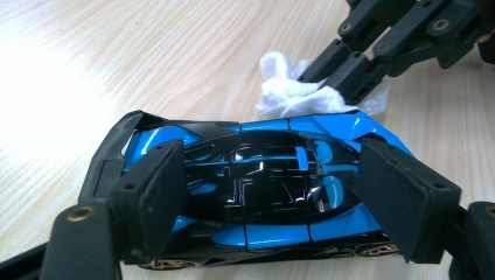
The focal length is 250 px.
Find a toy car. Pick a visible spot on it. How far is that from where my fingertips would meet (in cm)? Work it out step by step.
Where the fingertips would meet: pixel (269, 156), depth: about 11.4 cm
Toy car: pixel (273, 208), depth: about 9.4 cm
Forward = object depth - fingertip depth = 9.4 - 11.4 = -2.0 cm
Right of the fingertips: about 0.0 cm
Down from the fingertips: about 1.8 cm
Total distance = sqrt(forward^2 + right^2 + down^2) = sqrt((-2.0)^2 + 0.0^2 + 1.8^2) = 2.7 cm
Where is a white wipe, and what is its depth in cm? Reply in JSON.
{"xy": [293, 98], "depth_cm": 13.3}
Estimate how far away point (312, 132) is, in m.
0.117
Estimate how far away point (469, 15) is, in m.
0.099
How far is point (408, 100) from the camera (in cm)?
16.7
